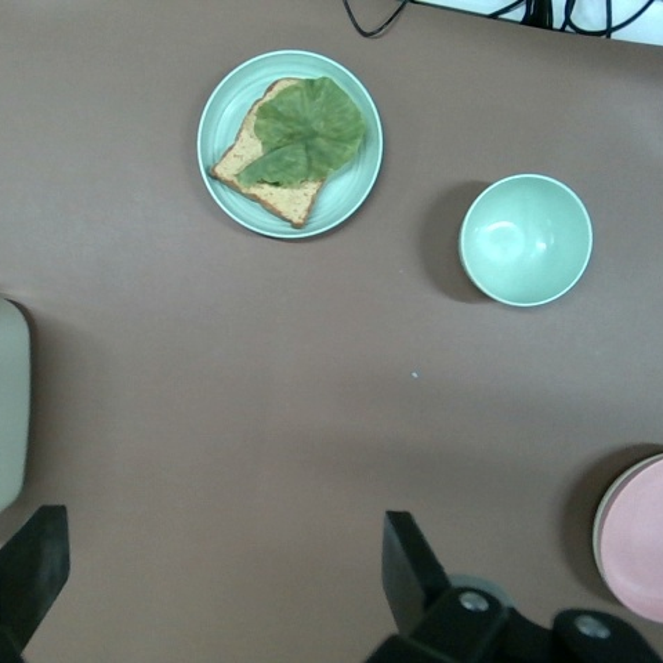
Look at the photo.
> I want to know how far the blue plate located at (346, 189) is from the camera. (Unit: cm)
about 59.8 centimeters
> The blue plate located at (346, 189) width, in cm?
about 20.3 centimeters
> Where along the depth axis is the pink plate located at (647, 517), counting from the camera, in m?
about 0.598 meters
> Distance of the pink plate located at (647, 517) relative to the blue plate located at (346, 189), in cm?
about 50.1 centimeters
